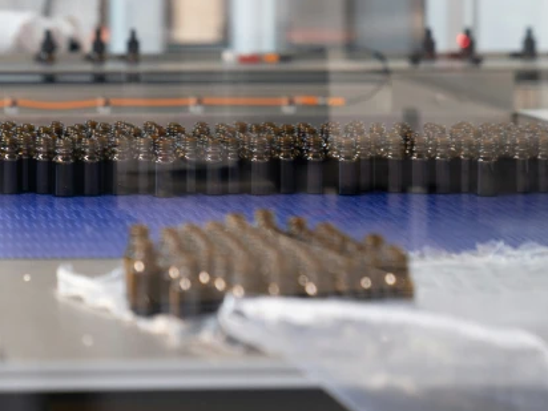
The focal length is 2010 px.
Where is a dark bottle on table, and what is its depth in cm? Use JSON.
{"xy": [141, 272], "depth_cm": 144.6}
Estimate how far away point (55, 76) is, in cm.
314.7
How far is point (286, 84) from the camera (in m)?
3.218
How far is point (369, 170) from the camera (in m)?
1.968
